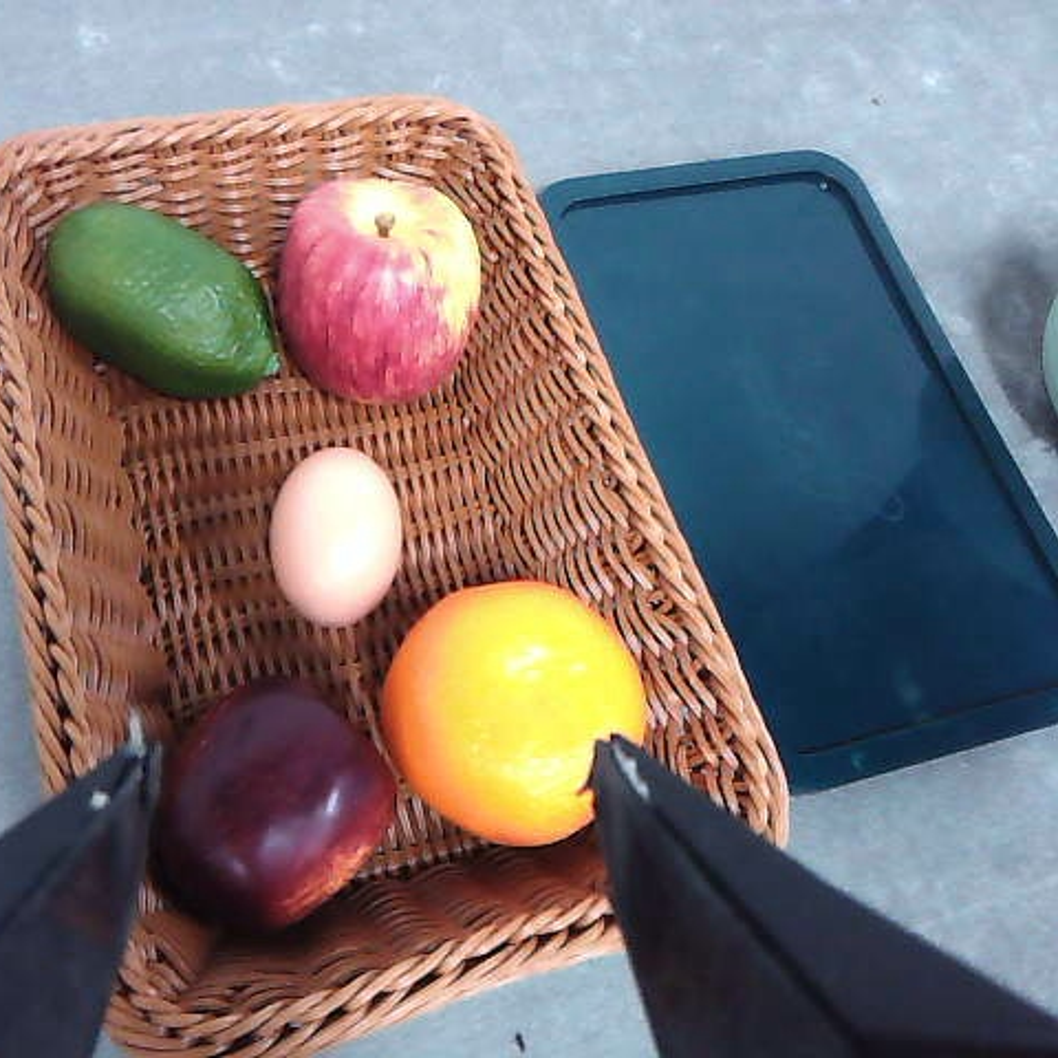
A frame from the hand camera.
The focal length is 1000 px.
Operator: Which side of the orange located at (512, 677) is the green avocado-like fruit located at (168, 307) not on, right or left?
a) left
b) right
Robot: b
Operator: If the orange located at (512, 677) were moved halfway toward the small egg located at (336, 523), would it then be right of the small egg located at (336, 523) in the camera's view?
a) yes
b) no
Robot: a
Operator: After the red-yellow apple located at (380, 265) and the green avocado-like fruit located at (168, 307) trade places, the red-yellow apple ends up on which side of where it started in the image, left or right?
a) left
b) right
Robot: a
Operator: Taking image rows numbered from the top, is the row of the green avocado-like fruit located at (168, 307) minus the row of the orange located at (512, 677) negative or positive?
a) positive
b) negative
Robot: b
